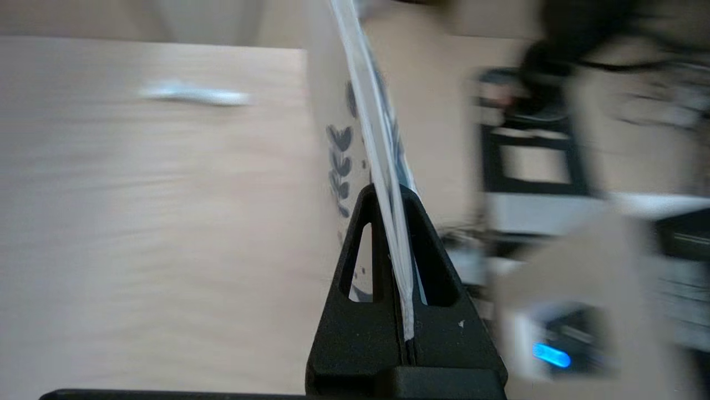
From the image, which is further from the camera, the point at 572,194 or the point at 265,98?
the point at 572,194

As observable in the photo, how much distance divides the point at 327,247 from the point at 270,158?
0.086 m

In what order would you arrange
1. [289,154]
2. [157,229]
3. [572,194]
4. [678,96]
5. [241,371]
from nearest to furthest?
1. [241,371]
2. [157,229]
3. [289,154]
4. [572,194]
5. [678,96]

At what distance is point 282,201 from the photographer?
26.7 cm

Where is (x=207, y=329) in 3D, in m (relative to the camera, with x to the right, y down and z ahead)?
(-0.094, 0.077, 0.226)

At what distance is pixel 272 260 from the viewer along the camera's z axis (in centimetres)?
24.8

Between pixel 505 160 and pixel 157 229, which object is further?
pixel 505 160

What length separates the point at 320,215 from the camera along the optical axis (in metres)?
0.265

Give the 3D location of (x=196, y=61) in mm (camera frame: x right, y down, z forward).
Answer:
(-144, -129, 322)

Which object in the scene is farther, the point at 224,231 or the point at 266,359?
the point at 224,231

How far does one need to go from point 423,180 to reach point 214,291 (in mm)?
959

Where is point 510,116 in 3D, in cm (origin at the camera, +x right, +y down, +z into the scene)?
(20.6, -12.1, 48.9)

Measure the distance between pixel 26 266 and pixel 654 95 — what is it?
179.7cm

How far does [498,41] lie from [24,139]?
155.6 cm

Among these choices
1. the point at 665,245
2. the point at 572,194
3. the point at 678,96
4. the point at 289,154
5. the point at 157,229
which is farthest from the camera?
the point at 678,96

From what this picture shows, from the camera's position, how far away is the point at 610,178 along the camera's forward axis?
1.204 metres

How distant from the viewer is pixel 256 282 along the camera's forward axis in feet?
0.790

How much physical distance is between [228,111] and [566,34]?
365 mm

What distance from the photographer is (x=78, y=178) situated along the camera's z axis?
0.266 meters

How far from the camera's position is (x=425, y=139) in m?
1.205

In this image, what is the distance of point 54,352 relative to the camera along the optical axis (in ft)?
0.710

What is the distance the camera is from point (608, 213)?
215mm

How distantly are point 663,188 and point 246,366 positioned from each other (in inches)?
57.41
